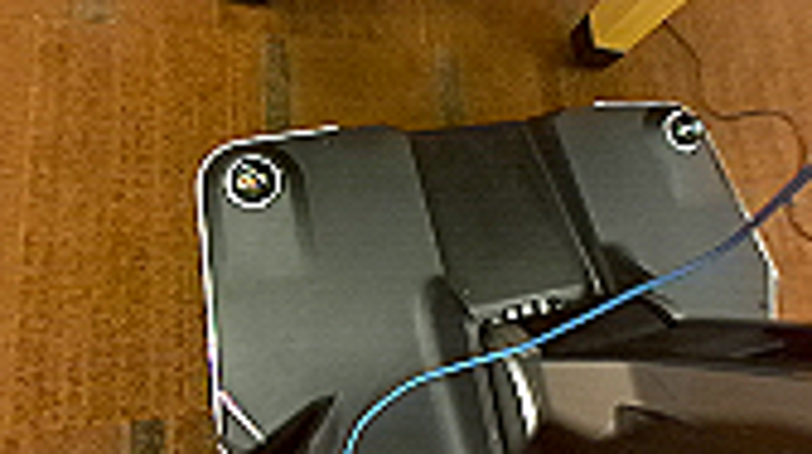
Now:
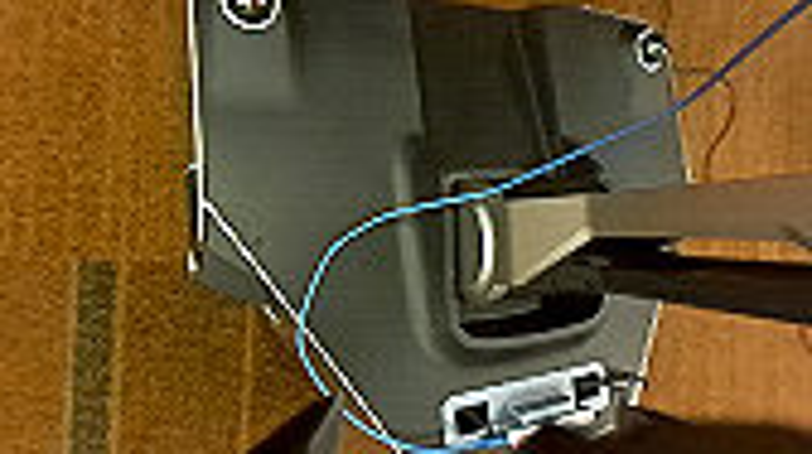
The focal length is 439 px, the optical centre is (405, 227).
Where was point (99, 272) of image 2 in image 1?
[148, 431]
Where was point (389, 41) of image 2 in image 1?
[395, 186]
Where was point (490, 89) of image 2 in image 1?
[511, 207]
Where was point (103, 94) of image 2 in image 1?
[148, 256]
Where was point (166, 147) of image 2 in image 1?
hidden
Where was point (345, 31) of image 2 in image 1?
[350, 186]
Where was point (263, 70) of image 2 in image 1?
[272, 241]
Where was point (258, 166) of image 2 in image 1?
[275, 341]
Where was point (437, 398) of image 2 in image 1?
out of view
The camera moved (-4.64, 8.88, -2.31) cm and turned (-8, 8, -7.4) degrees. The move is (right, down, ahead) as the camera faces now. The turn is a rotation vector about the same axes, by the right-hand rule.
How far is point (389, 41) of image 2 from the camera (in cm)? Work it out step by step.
In image 1: (395, 186)
Lens distortion: small
Without the rotation = (395, 186) rotated by (8, -8, 7.4) degrees = (342, 117)
Shift in y = 117 - 41 = 76 px
Pixels from centre = 117 - 227 = -110 px
Depth = (focal length * move down - pixels from centre * move ahead) / shift = (439 * 8.88 - (-110) * (-2.31)) / 76 = (3898.32 - 254.1) / 76 = 3644.22 / 76 = 48.0 cm
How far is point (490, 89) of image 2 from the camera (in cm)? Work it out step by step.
In image 1: (511, 207)
Lens distortion: small
Without the rotation = (511, 207) rotated by (8, -8, 7.4) degrees = (455, 156)
Shift in y = 156 - 89 = 67 px
Pixels from centre = 156 - 227 = -71 px
Depth = (focal length * move down - pixels from centre * move ahead) / shift = (439 * 8.88 - (-71) * (-2.31)) / 67 = (3898.32 - 164.01) / 67 = 3734.31 / 67 = 55.7 cm
